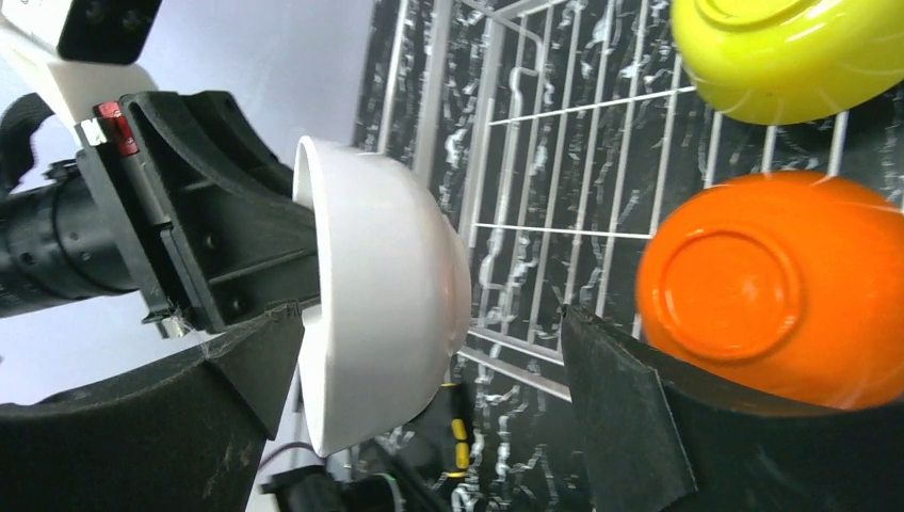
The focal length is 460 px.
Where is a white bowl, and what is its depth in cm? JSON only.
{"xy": [387, 324], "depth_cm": 12.2}
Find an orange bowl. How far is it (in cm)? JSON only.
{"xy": [770, 277], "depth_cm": 17.1}
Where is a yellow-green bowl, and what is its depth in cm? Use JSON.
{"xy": [789, 59], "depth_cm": 18.2}
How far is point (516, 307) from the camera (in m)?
0.407
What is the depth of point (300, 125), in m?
0.667
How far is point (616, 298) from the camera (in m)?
0.331
